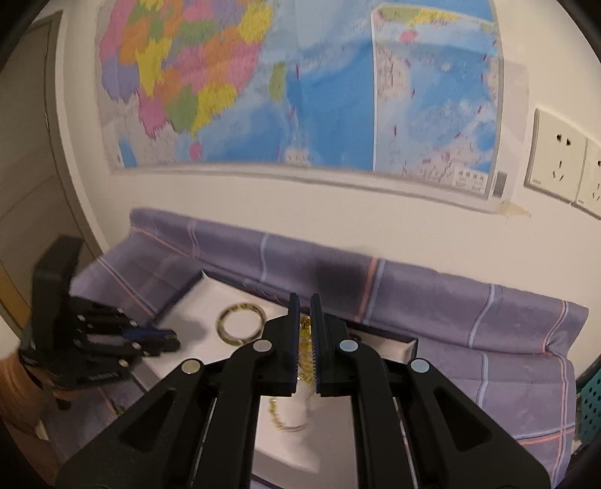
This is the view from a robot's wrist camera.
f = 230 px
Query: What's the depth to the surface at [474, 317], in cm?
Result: 23.5 cm
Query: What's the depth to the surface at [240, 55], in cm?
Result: 20.6 cm
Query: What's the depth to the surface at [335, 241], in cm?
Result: 31.2 cm
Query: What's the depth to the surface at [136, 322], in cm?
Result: 18.9 cm
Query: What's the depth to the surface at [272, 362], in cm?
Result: 7.5 cm
